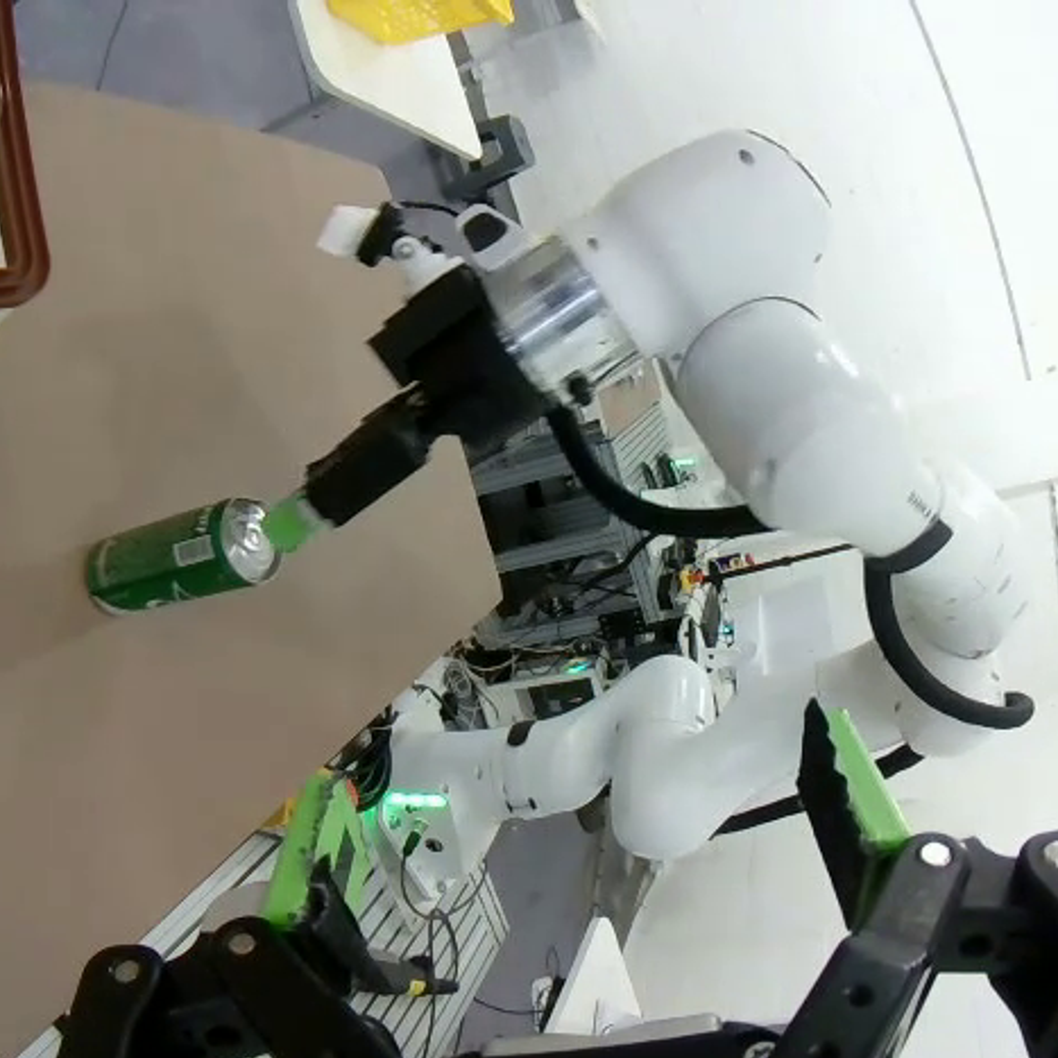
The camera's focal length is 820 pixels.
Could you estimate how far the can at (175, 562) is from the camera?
44.8 centimeters
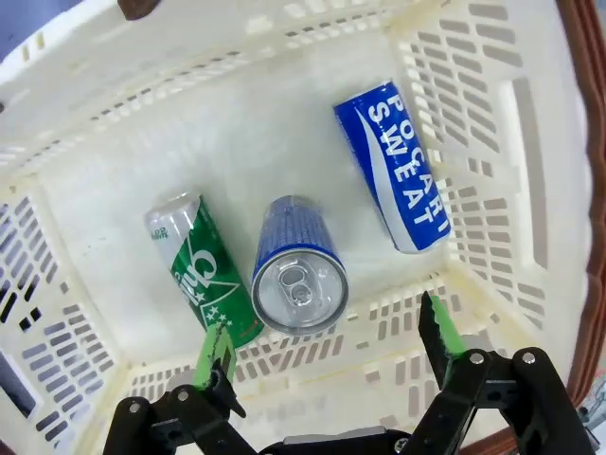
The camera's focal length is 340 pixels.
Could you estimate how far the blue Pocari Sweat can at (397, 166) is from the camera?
23.9 centimeters
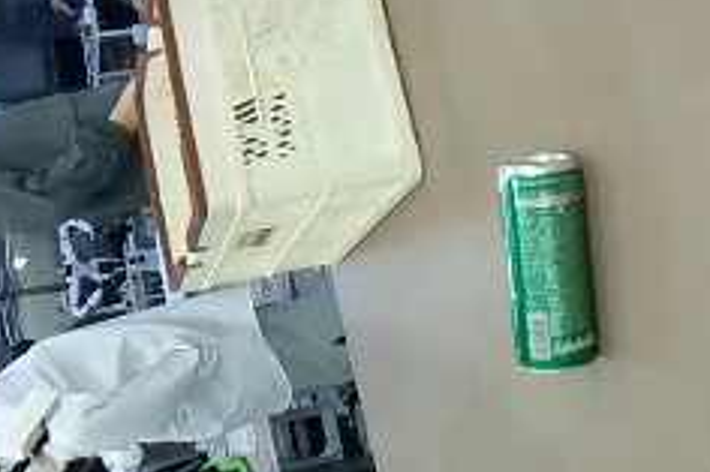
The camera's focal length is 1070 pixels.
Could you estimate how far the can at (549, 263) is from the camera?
67.4 centimeters
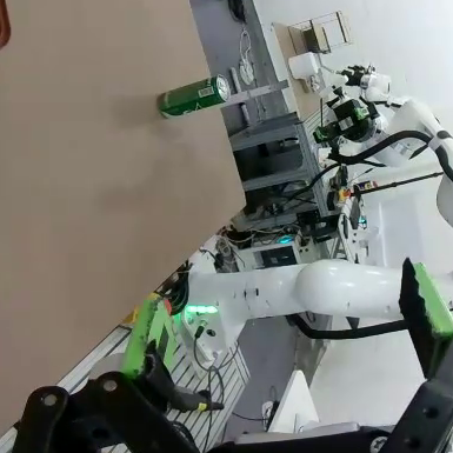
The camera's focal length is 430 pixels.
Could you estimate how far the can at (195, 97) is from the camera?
75.9 centimeters
